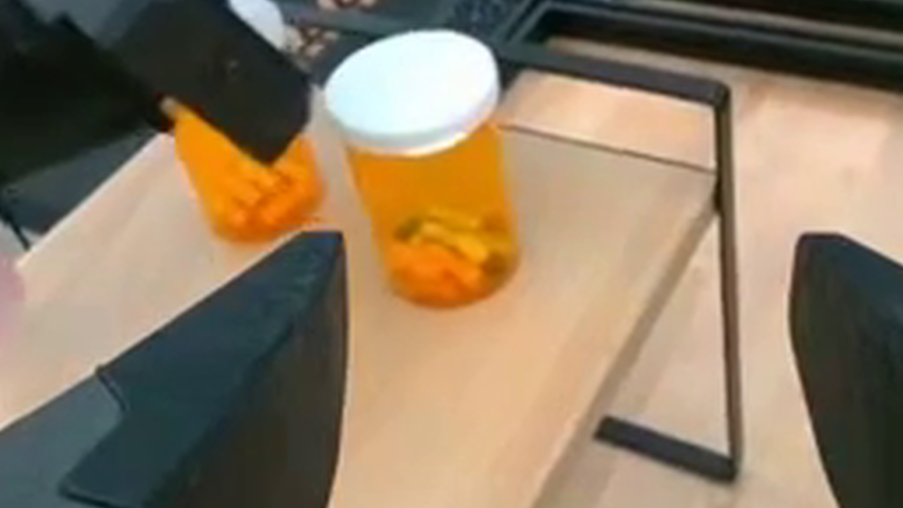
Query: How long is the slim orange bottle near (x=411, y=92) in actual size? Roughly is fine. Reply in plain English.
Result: 3 in or so.
